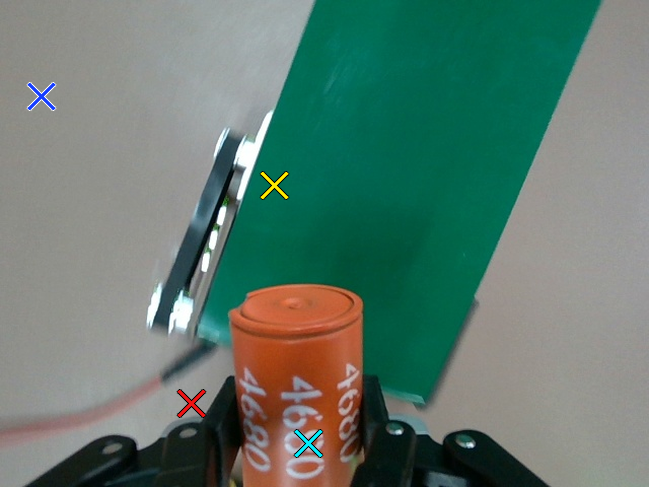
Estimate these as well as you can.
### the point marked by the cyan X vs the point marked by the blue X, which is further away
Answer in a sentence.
It's the point marked by the blue X.

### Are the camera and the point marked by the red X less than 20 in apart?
yes

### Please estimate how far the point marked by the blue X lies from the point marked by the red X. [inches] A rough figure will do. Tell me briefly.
Around 9 in.

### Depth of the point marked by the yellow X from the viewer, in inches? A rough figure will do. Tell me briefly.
Roughly 9 in.

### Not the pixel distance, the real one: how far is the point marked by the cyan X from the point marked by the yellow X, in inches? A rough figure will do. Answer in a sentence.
That's roughly 5 in.

